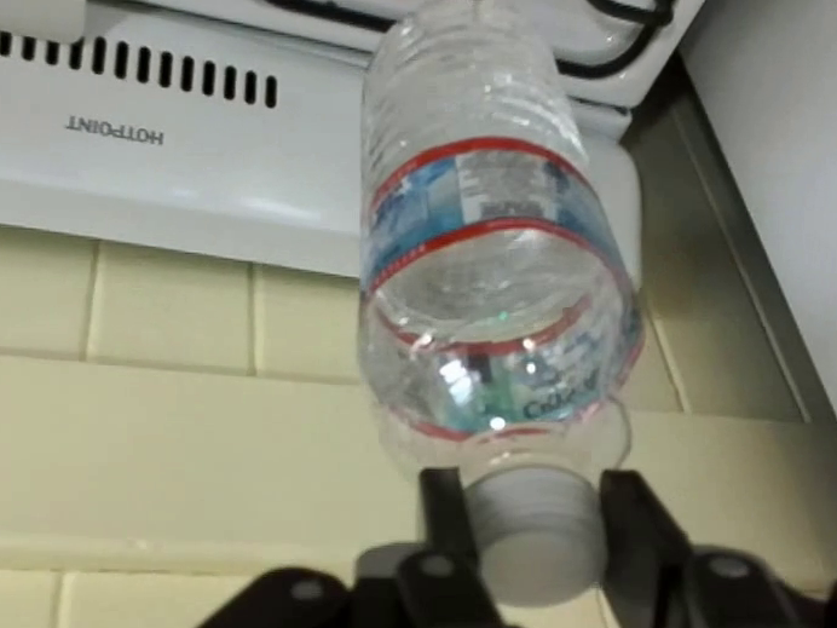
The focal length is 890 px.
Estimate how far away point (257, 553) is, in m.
0.387
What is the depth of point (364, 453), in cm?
42.8
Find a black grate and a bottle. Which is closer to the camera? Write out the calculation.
Black grate: pixel (98, 56), depth ≈ 44.4 cm
Bottle: pixel (501, 334), depth ≈ 18.3 cm
Compare the depths: 18.3 < 44.4
Answer: bottle
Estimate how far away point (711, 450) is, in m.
0.475
